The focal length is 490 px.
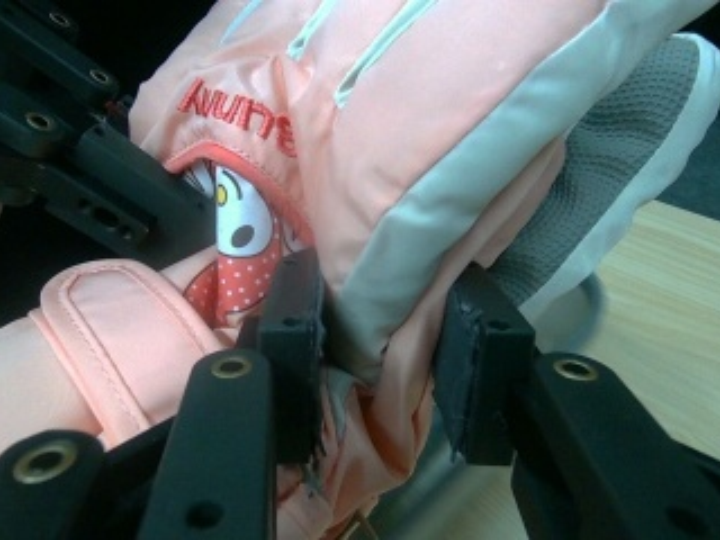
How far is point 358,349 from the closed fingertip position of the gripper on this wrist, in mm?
22

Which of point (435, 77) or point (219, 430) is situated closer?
point (219, 430)

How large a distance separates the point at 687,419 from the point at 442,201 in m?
0.284

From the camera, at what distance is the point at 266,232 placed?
0.100 m

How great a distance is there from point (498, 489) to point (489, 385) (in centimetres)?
22.8

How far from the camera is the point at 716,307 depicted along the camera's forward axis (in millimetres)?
336

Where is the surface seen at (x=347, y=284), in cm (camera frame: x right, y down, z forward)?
(-0.2, 0.3, 8.8)

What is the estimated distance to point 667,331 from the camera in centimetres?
32.8

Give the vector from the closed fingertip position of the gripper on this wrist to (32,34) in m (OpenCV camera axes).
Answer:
(-0.084, -0.067, 0.006)

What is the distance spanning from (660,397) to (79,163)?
321 mm

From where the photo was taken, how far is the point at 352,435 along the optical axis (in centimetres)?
9.1

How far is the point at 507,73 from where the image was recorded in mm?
72

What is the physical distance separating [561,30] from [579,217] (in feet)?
0.171

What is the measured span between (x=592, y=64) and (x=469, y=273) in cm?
3.9

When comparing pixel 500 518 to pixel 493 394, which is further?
pixel 500 518

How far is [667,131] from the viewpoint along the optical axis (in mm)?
108

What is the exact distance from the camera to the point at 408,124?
8.0cm

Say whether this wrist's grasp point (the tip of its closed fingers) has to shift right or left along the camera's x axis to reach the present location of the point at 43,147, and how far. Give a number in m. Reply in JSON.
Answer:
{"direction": "left", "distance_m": 0.065}

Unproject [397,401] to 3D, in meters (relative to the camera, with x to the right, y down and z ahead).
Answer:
(0.007, 0.025, 0.093)

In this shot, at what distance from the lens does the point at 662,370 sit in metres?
0.309

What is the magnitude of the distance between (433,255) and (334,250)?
0.70 inches

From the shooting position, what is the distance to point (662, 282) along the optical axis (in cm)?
35.7

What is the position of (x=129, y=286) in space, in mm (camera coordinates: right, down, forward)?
(-45, 3, 92)

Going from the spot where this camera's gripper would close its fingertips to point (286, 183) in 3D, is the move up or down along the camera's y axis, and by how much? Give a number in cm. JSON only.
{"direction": "up", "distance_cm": 2.5}

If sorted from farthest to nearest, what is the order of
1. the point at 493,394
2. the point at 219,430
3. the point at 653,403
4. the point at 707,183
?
the point at 707,183
the point at 653,403
the point at 493,394
the point at 219,430

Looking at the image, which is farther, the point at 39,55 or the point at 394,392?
the point at 39,55

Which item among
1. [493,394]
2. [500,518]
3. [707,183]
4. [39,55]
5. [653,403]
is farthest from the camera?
[707,183]
